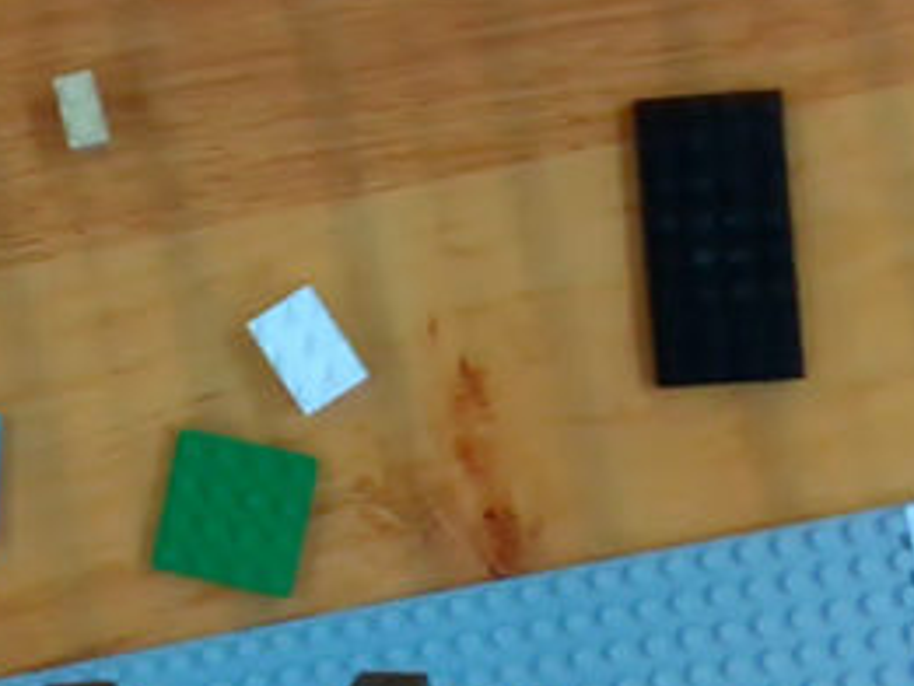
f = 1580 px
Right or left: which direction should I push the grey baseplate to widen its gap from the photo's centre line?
right

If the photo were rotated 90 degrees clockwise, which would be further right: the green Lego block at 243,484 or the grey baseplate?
the green Lego block

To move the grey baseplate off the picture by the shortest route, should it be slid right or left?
right

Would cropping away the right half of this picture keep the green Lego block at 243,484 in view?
yes

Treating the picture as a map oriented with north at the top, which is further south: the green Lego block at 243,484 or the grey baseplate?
the grey baseplate

